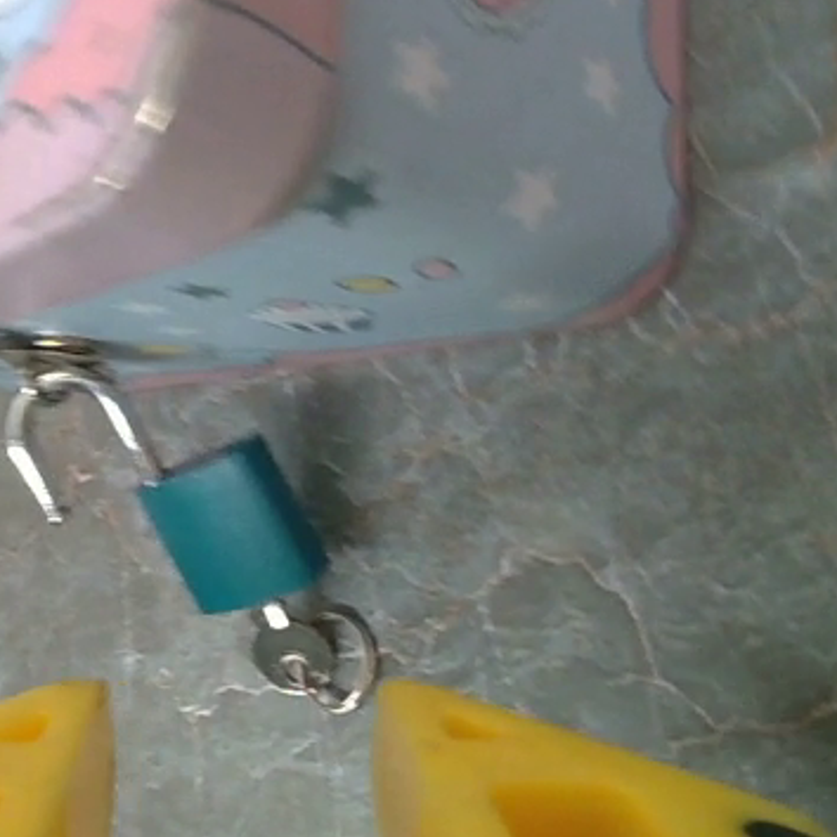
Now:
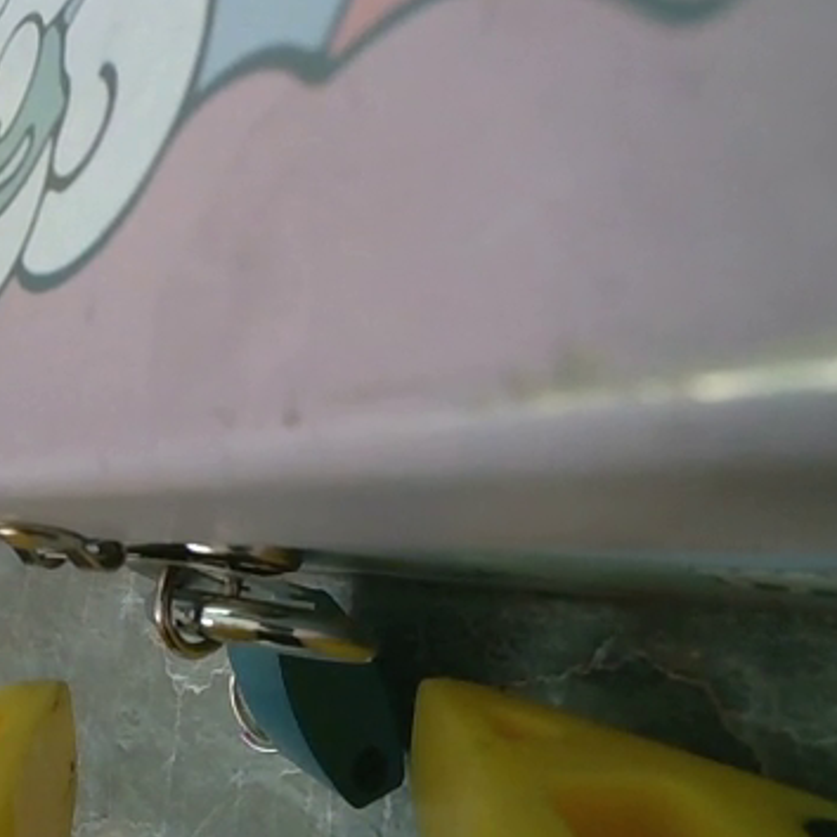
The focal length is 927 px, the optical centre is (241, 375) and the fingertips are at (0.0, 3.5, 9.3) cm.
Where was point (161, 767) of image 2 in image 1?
[192, 790]
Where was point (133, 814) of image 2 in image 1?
out of view
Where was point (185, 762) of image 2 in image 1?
[211, 778]
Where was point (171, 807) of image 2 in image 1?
[208, 821]
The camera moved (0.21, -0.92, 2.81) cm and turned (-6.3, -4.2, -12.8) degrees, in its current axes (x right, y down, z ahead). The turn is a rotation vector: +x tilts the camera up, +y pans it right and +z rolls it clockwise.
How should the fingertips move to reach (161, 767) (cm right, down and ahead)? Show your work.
Same point in image 1: (192, 790)
Lens distortion: small
Without the rotation = (192, 790) rotated by (6.3, 4.2, 12.8) degrees = (184, 660)
Disparity in y = 660 − 767 = -107 px
Pixels from centre = 660 − 375 = 285 px
Depth = (focal length × move down − pixels from centre × move ahead) / disparity = (927 × (-0.92) − 285 × 2.81) / (-107) = (-852.84 − 800.85) / (-107) = -1653.69 / (-107) = 15.5 cm
Right of the camera = (x − centre x) × depth / focal length = (161 − 241) × 15.5 / 927 = -1.3 cm
Down from the camera = (y − centre y) × depth / focal length = (767 − 375) × 15.5 / 927 = 6.6 cm
From the fingertips = (right, down, depth) − fingertips = (-1.3, 6.6, 15.5) − (0.0, 3.5, 9.3) = (-1.3, 3.1, 6.2) cm
Between the fingers? no
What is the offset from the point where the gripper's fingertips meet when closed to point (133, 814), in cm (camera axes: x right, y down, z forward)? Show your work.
Same point in image 1: out of view, so can't triangulate
Depth ≈ 16.1 cm
Right of the camera = (x − centre x) × depth / focal length = (133 − 241) × 16.1 / 927 = -1.9 cm
Down from the camera = (y − centre y) × depth / focal length = (814 − 375) × 16.1 / 927 = 7.6 cm
From the fingertips = (right, down, depth) − fingertips = (-1.9, 7.6, 16.1) − (0.0, 3.5, 9.3) = (-1.9, 4.1, 6.8) cm
Between the fingers? no
